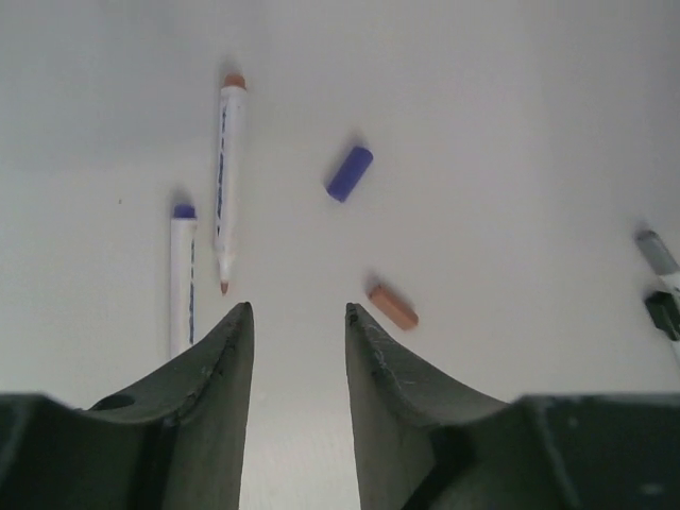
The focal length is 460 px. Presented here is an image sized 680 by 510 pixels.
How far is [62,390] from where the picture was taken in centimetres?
22.6

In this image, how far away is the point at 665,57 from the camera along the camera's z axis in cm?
30.1

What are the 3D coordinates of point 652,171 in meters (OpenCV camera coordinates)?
(0.200, -0.054, 0.308)

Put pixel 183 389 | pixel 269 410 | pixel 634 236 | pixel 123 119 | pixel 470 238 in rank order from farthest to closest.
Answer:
pixel 634 236
pixel 470 238
pixel 269 410
pixel 123 119
pixel 183 389

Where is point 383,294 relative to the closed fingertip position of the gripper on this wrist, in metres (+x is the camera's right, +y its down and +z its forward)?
(0.037, 0.004, 0.112)

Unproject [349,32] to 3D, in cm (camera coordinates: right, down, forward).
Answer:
(0.4, -12.0, 24.6)

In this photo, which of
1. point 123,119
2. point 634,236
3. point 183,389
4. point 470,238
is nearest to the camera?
point 183,389

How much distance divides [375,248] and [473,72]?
4.54 inches

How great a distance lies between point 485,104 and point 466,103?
12mm

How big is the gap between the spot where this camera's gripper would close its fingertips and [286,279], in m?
0.10

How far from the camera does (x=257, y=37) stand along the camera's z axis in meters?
0.23

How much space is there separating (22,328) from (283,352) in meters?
0.14

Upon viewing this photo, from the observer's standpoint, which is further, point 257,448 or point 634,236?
point 634,236

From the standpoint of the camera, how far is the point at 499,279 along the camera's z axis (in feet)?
0.94

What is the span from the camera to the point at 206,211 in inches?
9.33

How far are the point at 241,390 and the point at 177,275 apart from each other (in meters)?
0.14

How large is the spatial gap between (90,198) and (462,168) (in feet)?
0.67

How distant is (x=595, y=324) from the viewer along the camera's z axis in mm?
309

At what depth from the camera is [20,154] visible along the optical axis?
0.21 metres

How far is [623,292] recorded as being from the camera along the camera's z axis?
0.31 meters

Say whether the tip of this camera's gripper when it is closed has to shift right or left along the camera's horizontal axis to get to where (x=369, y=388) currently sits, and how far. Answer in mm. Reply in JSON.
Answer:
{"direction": "right", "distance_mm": 19}

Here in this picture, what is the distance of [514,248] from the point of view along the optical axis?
287 mm

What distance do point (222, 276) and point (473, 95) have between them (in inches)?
6.93

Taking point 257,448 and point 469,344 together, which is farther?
point 469,344

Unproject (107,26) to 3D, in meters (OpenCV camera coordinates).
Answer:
(-0.114, -0.113, 0.215)

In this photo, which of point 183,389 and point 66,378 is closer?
point 183,389

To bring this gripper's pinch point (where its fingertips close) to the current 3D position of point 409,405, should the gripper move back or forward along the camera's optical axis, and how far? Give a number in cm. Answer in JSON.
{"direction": "back", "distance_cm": 8.0}
